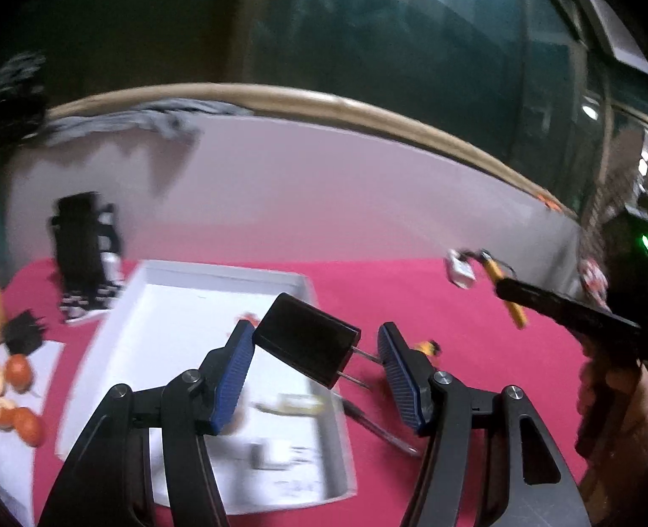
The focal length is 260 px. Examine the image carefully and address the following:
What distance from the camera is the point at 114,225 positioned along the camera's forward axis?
29.1cm

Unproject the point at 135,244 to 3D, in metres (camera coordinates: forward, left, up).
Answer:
(0.356, 0.316, 0.033)

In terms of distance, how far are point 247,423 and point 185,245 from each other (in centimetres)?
30.6

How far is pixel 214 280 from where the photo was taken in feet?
1.176

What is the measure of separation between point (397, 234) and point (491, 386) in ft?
1.173

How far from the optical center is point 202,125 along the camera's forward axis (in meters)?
0.311

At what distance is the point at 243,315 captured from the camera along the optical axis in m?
0.338

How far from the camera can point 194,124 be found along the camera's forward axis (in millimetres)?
290

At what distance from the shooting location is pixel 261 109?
0.359 metres

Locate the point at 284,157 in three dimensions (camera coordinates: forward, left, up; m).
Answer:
(0.382, 0.061, 0.165)

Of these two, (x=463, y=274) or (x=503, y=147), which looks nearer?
(x=463, y=274)

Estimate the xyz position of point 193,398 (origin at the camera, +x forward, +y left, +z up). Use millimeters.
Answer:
(65, 40, -42)

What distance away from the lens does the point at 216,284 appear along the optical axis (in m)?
0.361

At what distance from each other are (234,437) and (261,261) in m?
0.318

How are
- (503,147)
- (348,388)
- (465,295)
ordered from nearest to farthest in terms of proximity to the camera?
(348,388), (465,295), (503,147)

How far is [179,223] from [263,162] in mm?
168

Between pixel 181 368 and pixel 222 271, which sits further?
pixel 222 271

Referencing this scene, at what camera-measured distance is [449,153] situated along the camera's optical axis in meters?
0.537

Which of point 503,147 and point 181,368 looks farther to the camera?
point 503,147

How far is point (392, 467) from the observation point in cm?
19.2

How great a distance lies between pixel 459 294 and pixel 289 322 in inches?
19.16

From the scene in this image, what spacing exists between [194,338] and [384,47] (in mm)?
756

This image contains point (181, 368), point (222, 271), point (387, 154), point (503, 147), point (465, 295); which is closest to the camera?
point (181, 368)
